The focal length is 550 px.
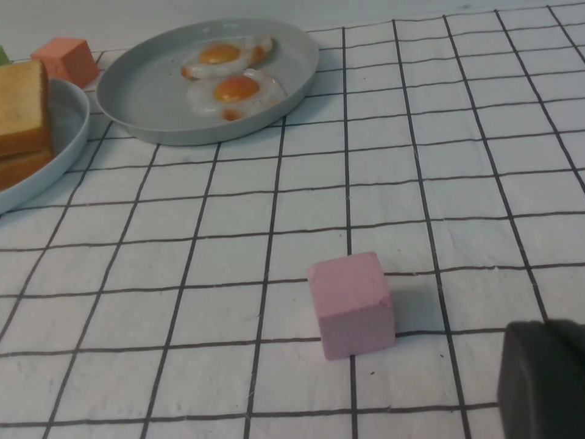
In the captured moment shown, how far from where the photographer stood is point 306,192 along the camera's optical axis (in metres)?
0.361

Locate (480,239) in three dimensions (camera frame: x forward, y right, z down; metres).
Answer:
(0.306, 0.106, 0.011)

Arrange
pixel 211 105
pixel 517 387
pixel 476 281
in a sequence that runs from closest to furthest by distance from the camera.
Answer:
pixel 517 387 < pixel 476 281 < pixel 211 105

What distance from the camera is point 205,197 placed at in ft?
1.230

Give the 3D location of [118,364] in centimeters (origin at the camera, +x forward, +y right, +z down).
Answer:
(28.2, -8.7, 7.3)

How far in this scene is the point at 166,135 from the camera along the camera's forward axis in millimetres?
418

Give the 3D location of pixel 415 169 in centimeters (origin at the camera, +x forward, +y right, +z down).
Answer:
(36.1, 8.1, -3.3)

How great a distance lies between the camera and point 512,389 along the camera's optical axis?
8.8cm

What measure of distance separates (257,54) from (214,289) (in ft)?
0.863

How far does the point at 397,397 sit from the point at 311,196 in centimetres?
15.2

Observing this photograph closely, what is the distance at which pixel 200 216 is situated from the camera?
0.360 meters

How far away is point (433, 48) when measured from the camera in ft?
1.575

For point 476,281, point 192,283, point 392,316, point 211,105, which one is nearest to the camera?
point 392,316

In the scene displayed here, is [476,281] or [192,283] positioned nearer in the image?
[476,281]

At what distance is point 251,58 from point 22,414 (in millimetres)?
337

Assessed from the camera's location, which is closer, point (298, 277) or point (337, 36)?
point (298, 277)

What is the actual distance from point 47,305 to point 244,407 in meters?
0.141

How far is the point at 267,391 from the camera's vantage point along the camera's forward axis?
10.13 inches

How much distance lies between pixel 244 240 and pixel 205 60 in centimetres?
22.4

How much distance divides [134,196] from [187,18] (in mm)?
245

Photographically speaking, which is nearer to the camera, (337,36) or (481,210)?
(481,210)

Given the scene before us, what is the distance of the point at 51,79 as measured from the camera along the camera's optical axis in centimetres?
48.5

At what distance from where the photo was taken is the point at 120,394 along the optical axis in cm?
27.0
